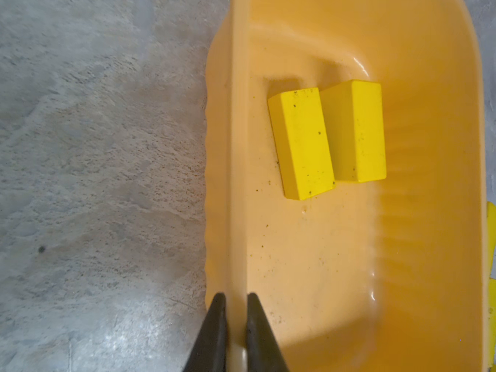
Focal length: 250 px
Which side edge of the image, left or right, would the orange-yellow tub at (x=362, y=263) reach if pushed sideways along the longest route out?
left
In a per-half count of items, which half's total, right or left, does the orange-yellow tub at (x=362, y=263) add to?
right
